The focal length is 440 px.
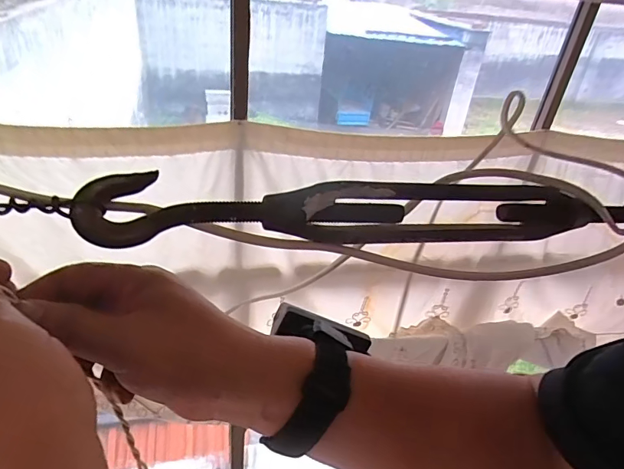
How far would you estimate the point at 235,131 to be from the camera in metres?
1.009

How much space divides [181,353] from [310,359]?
0.073 metres

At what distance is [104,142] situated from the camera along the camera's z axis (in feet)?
3.173

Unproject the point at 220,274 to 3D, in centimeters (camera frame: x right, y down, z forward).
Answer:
(-24.6, 10.8, 116.5)

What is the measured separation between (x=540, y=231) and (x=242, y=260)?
0.951m

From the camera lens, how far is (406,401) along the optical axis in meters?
0.276

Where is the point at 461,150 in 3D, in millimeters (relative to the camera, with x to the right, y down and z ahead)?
(385, -216, 1144)

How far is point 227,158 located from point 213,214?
0.869 meters

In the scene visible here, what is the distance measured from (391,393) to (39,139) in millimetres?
943

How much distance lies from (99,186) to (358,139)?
922 mm

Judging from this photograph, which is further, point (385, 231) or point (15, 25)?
point (15, 25)

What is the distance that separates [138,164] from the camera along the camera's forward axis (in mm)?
1029

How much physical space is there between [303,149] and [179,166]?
0.986 feet

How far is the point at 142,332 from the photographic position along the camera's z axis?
0.753 feet

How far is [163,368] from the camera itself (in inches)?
9.10

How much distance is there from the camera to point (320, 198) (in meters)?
0.224

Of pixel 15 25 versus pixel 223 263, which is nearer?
pixel 223 263

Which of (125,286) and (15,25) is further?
(15,25)

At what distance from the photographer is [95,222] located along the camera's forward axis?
0.200 metres

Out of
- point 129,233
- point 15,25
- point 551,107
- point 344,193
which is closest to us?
point 129,233

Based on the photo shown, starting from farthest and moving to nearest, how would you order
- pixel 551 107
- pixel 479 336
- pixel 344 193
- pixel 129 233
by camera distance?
pixel 479 336
pixel 551 107
pixel 344 193
pixel 129 233

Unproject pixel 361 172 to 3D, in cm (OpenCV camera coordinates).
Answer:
(12.7, -16.1, 114.5)

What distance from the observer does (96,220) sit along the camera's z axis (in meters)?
0.201
